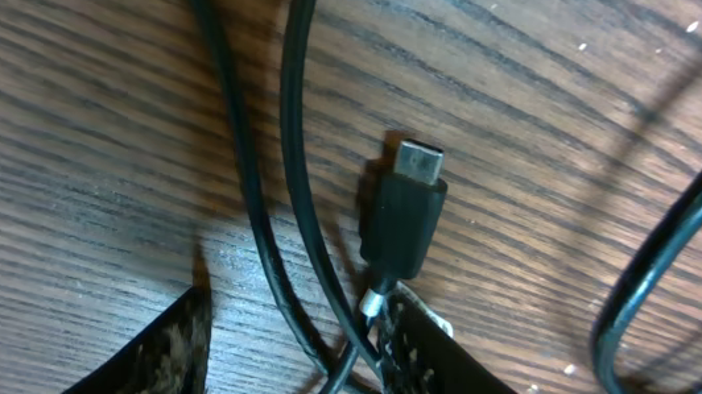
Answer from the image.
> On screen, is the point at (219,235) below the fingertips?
no
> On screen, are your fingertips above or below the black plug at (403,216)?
below
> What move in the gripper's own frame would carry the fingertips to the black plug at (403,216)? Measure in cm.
2.1 centimeters right; 2.5 centimeters up; 0.1 centimeters back
